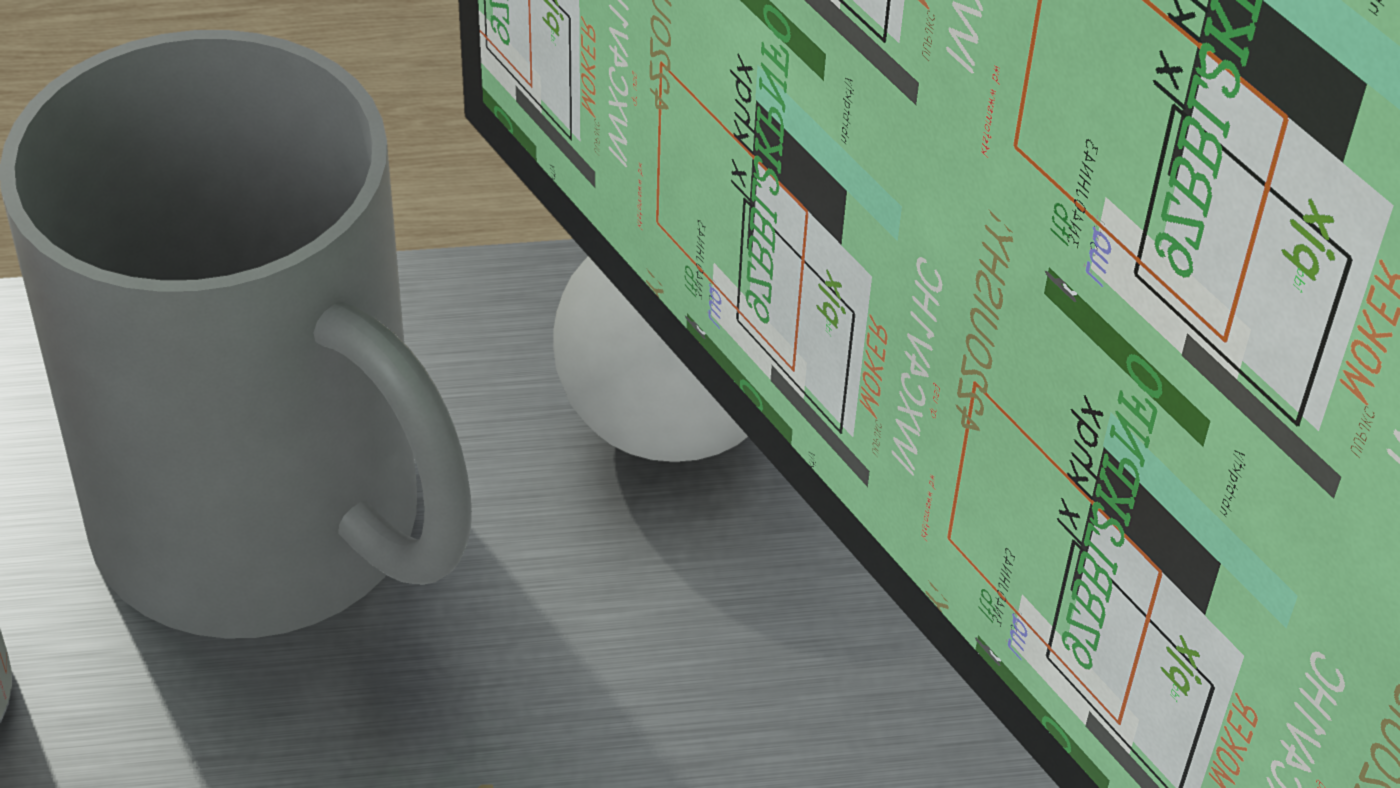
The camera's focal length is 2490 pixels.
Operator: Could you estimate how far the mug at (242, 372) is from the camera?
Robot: Approx. 0.506 m
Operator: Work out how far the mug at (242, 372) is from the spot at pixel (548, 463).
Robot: Approx. 0.119 m
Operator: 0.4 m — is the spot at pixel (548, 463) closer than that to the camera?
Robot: No
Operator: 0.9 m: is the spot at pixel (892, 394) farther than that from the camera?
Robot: No
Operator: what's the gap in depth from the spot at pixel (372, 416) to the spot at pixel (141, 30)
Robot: Approx. 1.228 m
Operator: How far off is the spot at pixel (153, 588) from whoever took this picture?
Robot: Approx. 0.564 m
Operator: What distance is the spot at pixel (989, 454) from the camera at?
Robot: Approx. 0.372 m
